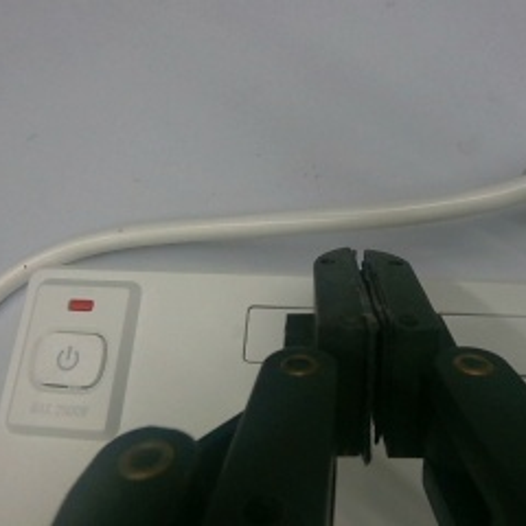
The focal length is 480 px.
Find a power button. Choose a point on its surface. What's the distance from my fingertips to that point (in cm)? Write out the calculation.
Where the fingertips would meet: at (352, 299), depth: about 11.2 cm
Power button: at (71, 351), depth: about 11.9 cm
Ahead = object depth - fingertip depth = 11.9 - 11.2 = 0.7 cm
Right of the fingertips: about -7.0 cm
Down from the fingertips: about 1.4 cm
Total distance = sqrt(ahead^2 + right^2 + down^2) = sqrt(0.7^2 + (-7.0)^2 + 1.4^2) = 7.2 cm
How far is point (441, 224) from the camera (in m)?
0.147
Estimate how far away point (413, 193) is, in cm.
15.1
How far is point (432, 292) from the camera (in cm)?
10.9
